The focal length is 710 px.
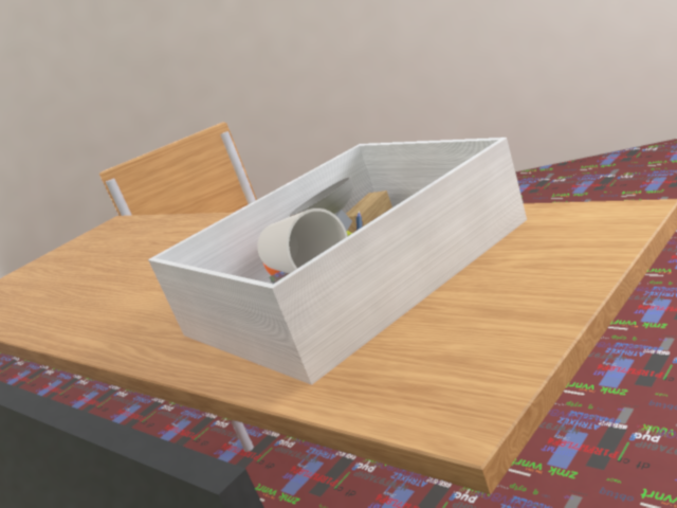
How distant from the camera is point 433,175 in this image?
1.059 meters

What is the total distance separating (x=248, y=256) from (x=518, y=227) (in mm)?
387

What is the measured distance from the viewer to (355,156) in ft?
3.781

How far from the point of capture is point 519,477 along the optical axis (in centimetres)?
164.4

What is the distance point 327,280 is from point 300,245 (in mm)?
160

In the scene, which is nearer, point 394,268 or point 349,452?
point 349,452

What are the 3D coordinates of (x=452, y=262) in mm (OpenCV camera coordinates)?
(142, 11, 885)

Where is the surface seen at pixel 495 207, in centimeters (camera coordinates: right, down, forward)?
(20.6, -6.0, 92.8)

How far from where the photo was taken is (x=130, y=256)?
1.453 m

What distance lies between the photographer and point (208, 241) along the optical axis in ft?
3.290

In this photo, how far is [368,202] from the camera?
1.098 metres

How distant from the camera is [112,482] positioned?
0.475m

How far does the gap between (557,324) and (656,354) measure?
1.345 m

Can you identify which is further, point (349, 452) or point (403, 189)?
point (403, 189)

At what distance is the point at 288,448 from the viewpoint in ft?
6.753

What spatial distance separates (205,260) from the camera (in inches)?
39.46

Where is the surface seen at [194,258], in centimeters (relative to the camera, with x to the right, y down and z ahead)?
(-19.9, 0.7, 99.1)

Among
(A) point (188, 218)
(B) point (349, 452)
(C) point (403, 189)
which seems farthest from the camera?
(A) point (188, 218)

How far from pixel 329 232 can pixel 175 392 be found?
0.269 metres

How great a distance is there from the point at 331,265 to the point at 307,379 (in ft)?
0.411

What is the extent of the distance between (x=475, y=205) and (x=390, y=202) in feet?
0.807

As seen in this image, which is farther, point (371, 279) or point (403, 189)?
point (403, 189)

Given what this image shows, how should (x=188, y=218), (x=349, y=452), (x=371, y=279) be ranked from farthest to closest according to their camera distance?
(x=188, y=218)
(x=371, y=279)
(x=349, y=452)
